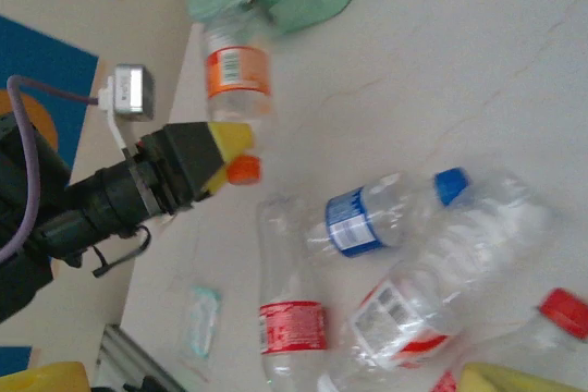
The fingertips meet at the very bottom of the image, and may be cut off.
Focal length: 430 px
Does the blue-capped bottle lie closer than 10 cm to the tips of the claw? Answer: no
